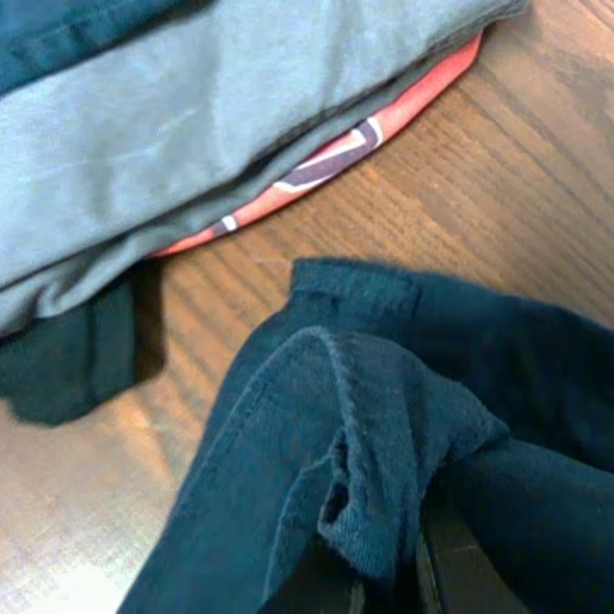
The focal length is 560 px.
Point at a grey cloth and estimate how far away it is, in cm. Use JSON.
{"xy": [2, 215], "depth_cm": 16.5}
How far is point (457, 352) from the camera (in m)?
0.207
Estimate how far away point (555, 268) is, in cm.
23.1
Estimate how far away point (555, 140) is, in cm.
25.4
